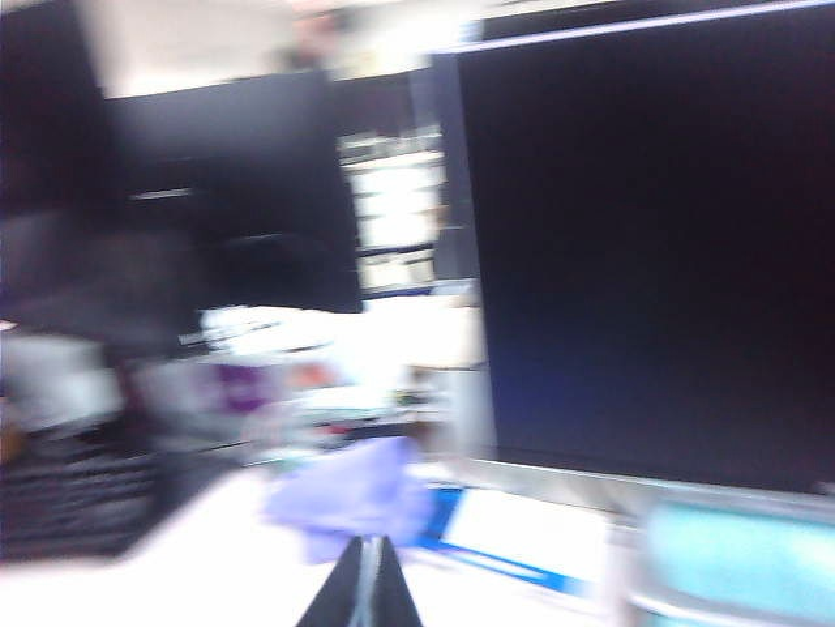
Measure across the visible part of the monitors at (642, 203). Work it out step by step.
Physical size ≈ 30.9 cm
Edge pixels: (642, 30), (642, 476)
Size in the image = 476 − 30 = 446 px
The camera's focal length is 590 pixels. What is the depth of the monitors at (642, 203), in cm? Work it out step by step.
Depth = focal length × physical size ÷ size in the image = 590 × 30.9 ÷ 446 = 40.9 cm
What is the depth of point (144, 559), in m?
0.687
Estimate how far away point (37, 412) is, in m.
0.990
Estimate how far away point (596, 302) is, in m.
0.419
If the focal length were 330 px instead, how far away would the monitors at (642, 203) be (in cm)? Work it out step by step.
Depth = focal length × physical size ÷ size in the image = 330 × 30.9 ÷ 446 = 22.9 cm
